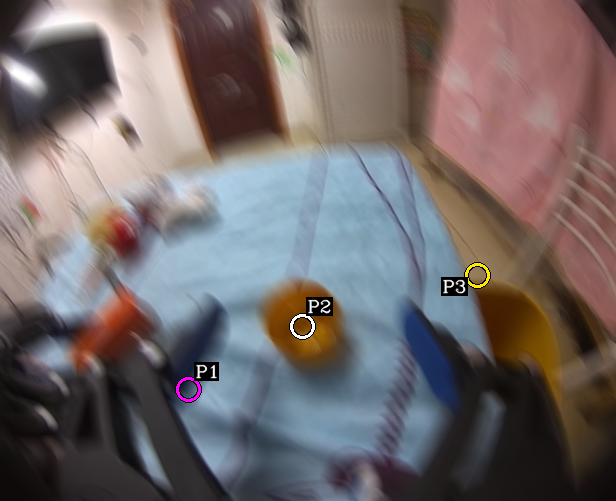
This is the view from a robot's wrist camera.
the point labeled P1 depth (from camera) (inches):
2.6
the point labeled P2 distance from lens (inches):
5.4
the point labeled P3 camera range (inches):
37.2
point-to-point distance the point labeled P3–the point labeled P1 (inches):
48.2
